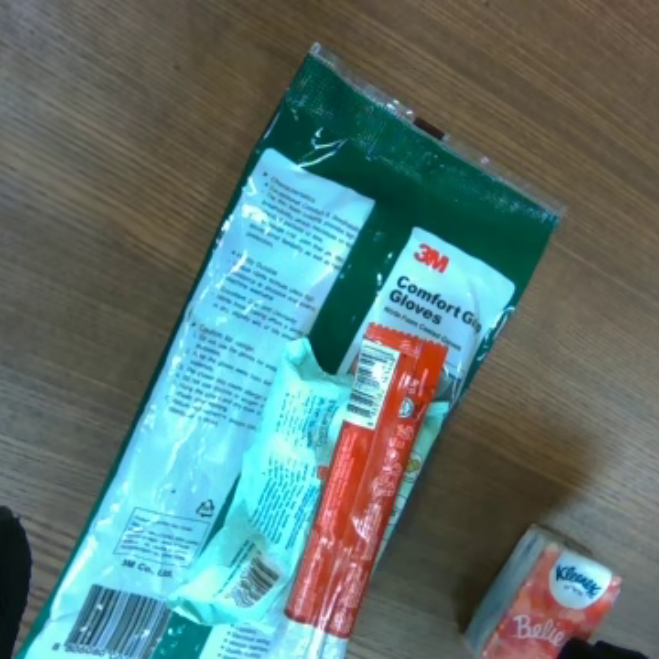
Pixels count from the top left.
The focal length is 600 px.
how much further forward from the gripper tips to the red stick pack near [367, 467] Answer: 4.4 in
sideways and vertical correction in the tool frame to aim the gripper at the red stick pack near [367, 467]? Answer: 0.1 in to the right, 3.0 in down
